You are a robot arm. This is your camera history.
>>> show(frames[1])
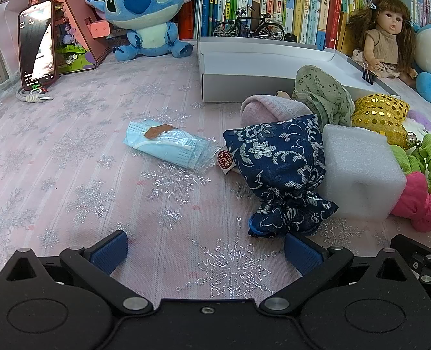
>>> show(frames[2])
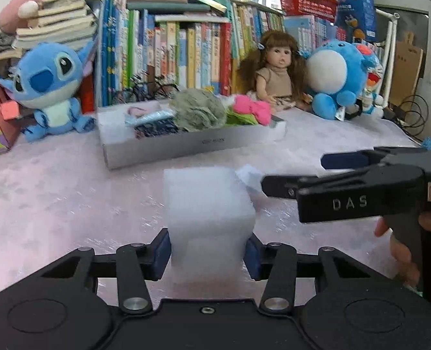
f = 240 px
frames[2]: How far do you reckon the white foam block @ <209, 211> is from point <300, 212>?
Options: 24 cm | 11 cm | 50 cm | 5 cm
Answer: 5 cm
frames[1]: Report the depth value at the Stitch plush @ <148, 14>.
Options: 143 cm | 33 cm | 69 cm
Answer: 33 cm
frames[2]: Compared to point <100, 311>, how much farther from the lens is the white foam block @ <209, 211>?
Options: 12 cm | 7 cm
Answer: 7 cm
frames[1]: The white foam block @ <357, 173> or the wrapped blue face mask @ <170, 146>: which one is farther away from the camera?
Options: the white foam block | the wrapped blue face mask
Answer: the wrapped blue face mask
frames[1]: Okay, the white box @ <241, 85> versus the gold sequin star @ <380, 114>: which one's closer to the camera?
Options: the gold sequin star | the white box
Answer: the gold sequin star
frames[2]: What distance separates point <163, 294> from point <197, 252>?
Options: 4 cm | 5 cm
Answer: 5 cm
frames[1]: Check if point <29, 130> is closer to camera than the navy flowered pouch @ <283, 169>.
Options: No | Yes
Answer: No
